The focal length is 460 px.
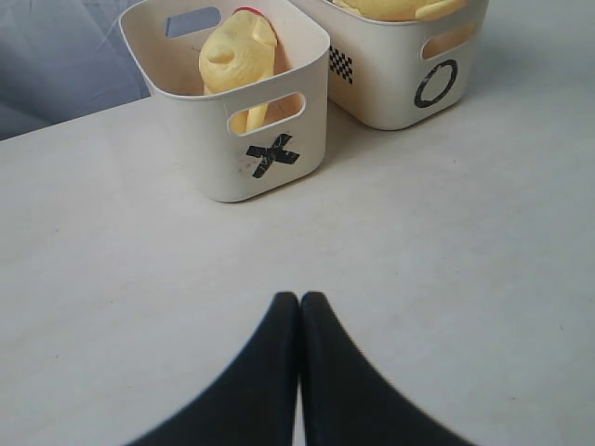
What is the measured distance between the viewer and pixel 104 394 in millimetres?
365

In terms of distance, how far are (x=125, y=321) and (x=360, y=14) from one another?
388 mm

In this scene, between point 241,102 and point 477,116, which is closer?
point 241,102

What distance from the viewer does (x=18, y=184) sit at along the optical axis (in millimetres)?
550

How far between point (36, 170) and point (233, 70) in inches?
11.07

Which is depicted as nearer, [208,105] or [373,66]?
[208,105]

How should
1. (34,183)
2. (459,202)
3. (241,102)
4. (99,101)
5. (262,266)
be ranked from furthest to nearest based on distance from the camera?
(99,101)
(34,183)
(459,202)
(262,266)
(241,102)

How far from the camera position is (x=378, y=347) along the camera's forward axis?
0.373m

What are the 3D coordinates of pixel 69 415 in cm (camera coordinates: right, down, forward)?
(-17.5, 16.4, 35.5)

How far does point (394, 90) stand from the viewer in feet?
1.627

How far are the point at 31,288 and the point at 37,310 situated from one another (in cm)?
3.0

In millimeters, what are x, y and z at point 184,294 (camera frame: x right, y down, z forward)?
(-103, 85, 423)

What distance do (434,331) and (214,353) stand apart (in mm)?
183

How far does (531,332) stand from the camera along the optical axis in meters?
0.373

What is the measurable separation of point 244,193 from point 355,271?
148 millimetres

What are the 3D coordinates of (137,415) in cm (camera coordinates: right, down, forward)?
(-12.1, 16.3, 35.1)

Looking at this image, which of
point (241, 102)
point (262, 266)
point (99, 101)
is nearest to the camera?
point (241, 102)

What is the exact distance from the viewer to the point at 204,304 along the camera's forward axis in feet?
1.360

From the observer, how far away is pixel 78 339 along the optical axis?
0.400m

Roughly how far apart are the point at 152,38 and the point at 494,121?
16.96 inches

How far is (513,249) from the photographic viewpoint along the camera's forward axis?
0.431 m

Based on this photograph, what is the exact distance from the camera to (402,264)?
42.8 cm

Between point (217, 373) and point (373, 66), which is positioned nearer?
point (217, 373)
